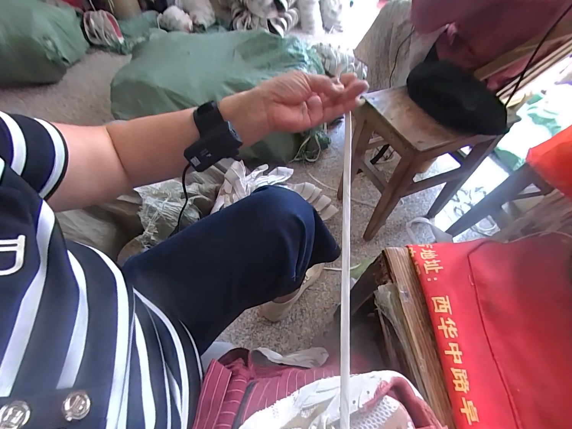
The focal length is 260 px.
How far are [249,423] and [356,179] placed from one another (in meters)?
0.951

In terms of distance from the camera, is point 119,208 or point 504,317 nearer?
point 504,317

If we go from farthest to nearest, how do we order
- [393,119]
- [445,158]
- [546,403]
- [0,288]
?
[445,158] → [393,119] → [546,403] → [0,288]

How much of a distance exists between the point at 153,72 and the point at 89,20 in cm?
91.4

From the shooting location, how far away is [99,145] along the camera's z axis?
311mm

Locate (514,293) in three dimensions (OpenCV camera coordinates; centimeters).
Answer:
(29.2, 10.1, 33.4)

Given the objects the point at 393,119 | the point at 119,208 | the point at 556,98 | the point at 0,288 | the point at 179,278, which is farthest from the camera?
the point at 556,98

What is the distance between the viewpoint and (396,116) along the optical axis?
0.627 meters

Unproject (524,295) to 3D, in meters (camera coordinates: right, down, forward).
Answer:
(0.303, 0.103, 0.330)

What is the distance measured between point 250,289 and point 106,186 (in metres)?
0.253

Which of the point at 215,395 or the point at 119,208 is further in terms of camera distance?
the point at 119,208

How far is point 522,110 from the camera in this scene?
1277 millimetres

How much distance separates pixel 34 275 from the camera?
18.1cm

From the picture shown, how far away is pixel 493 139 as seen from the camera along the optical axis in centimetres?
67.0

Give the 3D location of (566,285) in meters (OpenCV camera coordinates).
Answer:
(0.358, 0.091, 0.333)

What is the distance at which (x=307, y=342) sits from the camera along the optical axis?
2.409 feet

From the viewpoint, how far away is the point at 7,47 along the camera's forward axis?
3.822 feet

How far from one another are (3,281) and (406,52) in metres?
1.158

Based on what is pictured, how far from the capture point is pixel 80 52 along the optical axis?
1.444 meters

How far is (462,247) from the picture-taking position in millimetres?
373

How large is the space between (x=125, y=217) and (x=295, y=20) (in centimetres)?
170.0

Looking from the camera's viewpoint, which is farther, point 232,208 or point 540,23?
point 540,23

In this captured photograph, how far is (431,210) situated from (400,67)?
21.72 inches
